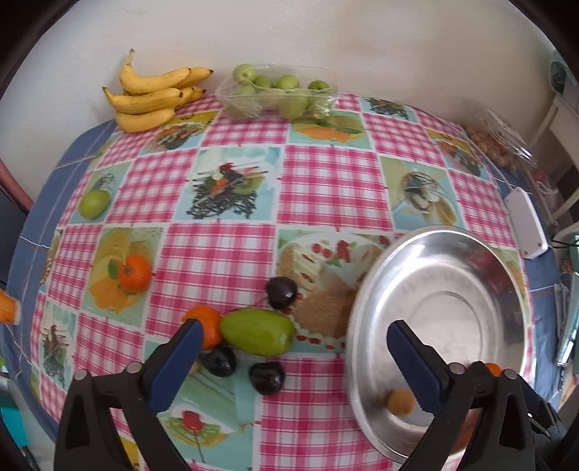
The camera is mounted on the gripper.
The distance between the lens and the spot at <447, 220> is 8.8 inches.
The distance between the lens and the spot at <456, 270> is 7.7 inches.
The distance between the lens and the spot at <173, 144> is 10.7 inches.
